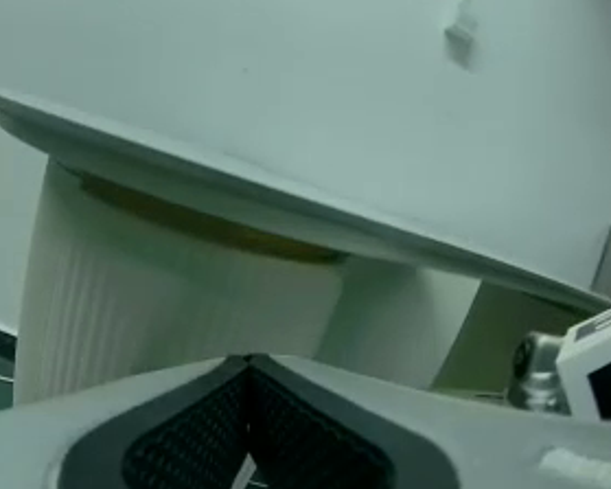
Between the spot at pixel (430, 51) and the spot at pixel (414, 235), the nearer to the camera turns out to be the spot at pixel (414, 235).
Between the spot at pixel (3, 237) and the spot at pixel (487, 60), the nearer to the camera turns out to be the spot at pixel (3, 237).
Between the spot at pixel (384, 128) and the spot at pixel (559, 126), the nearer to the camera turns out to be the spot at pixel (384, 128).
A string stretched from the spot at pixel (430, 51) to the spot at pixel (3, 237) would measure 1229 millimetres.
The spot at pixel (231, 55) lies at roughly 670 millimetres from the camera.
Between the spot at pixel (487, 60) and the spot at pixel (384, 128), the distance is 415 millimetres.
